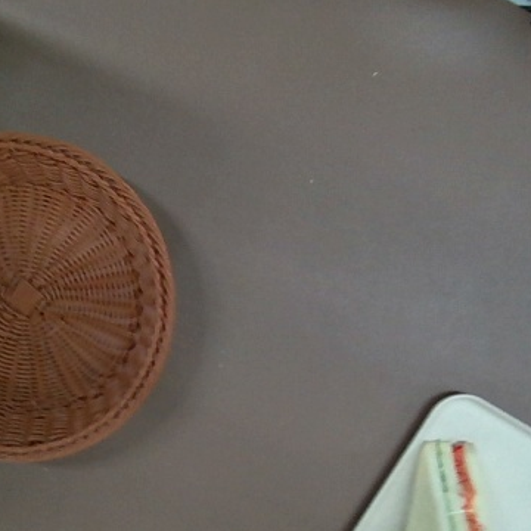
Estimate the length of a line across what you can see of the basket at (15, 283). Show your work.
Actual size ~ 29.0 cm
Opposite edges: (14, 133), (14, 459)
Size in pixels = 459 - 133 = 326 px
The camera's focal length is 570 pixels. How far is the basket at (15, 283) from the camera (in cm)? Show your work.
Distance from the camera = focal length * actual size / size in pixels = 570 * 29.0 / 326 = 50.7 cm
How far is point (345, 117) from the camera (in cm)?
53.2
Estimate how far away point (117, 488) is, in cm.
57.9
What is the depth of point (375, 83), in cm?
52.8
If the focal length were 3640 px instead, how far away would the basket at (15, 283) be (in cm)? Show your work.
Distance from the camera = focal length * actual size / size in pixels = 3640 * 29.0 / 326 = 323.8 cm
